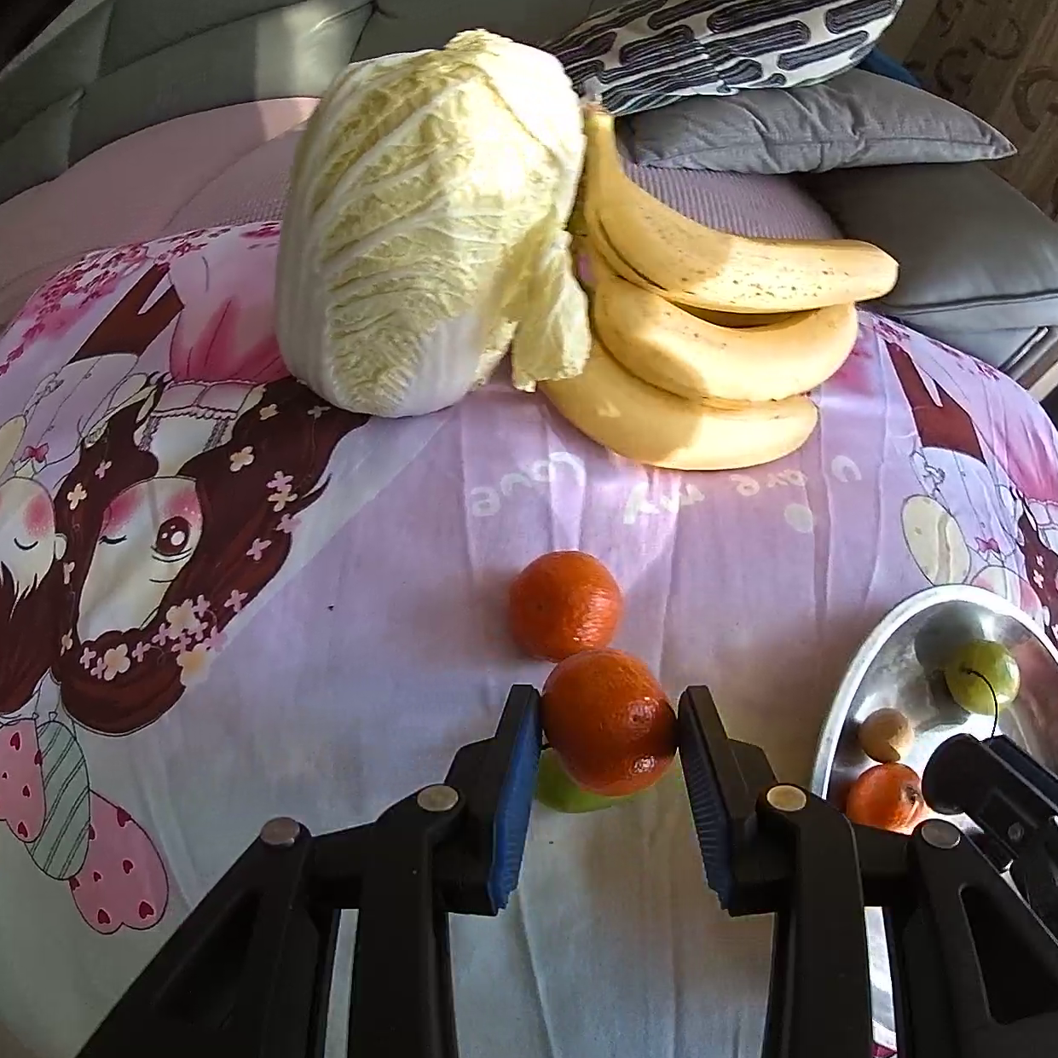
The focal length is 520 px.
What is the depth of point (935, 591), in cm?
21.4
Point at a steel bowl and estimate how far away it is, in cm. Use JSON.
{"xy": [898, 664], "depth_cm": 22.4}
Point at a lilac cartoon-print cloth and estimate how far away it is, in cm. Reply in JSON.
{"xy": [216, 602], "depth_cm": 17.1}
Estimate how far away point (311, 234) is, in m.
0.12
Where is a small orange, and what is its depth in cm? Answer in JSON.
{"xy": [609, 725], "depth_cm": 10.9}
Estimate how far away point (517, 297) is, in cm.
15.7
